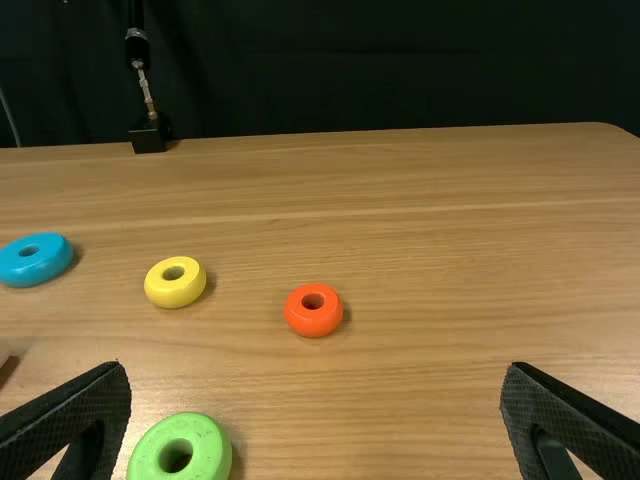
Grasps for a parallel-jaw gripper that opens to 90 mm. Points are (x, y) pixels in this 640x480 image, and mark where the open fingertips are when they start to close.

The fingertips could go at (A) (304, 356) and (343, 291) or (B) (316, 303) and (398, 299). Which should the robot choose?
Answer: A

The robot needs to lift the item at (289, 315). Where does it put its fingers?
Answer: [[271, 320], [357, 315]]

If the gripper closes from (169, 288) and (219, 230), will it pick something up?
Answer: No

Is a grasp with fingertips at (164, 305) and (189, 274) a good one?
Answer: No

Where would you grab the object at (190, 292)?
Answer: [[135, 303], [218, 274]]

